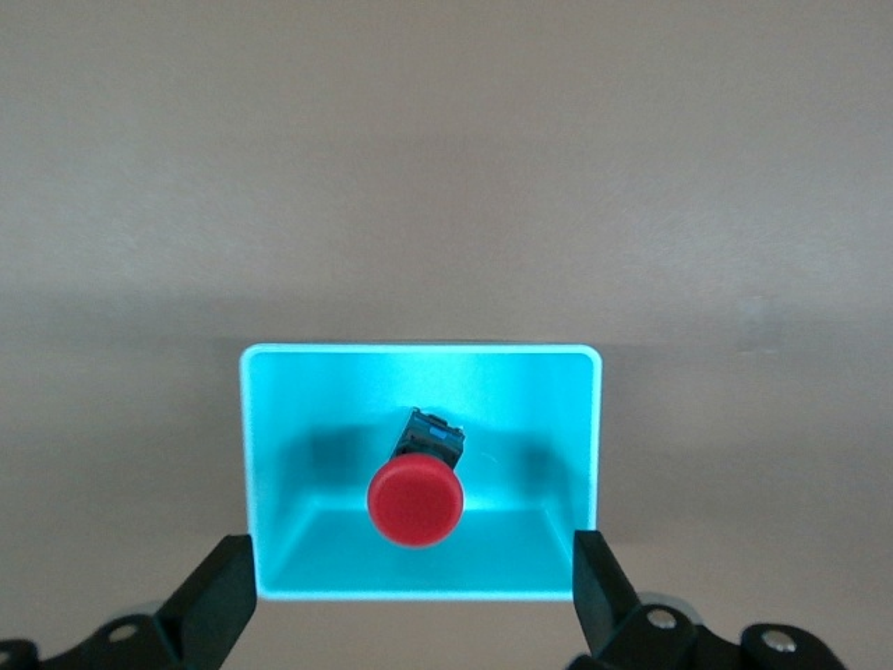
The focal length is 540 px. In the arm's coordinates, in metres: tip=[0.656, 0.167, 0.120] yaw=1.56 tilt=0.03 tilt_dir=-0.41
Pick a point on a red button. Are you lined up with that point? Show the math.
Red button: at (416, 499)
Spot straight below the gripper: (426, 486)
Error right in the picture ~ -0.004 m
Error up in the picture ~ -0.005 m
Picture right, in the arm's axes = (cos(yaw), sin(yaw)) = (cos(1.56), sin(1.56)) = (0.011, 1.000)
Picture up, in the arm's axes = (-sin(yaw), cos(yaw)) = (-1.000, 0.011)
Move = error right * picture right + error up * picture up = -0.004 * (0.011, 1.000) + (-0.005) * (-1.000, 0.011) = (0.005, -0.004) m
Goal = tip + move = (0.656, 0.167) + (0.005, -0.004) = (0.661, 0.163) m
Distance to move = sqrt(0.005**2 + (-0.004)**2) = 0.006 m
Lined up (within 0.02 m)? 0.006 < 0.02, so yes
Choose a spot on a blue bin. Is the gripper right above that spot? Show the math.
Blue bin: at (327, 408)
Spot straight below the gripper: (426, 486)
Error right in the picture ~ -0.059 m
Error up in the picture ~ 0.011 m
Picture right, in the arm's axes = (cos(yaw), sin(yaw)) = (cos(1.56), sin(1.56)) = (0.011, 1.000)
Picture up, in the arm's axes = (-sin(yaw), cos(yaw)) = (-1.000, 0.011)
Move = error right * picture right + error up * picture up = -0.059 * (0.011, 1.000) + 0.011 * (-1.000, 0.011) = (-0.012, -0.059) m
Goal = tip + move = (0.656, 0.167) + (-0.012, -0.059) = (0.644, 0.108) m
Distance to move = sqrt((-0.012)**2 + (-0.059)**2) = 0.060 m
Lined up (within 0.02 m)? 0.060 >= 0.02, so no
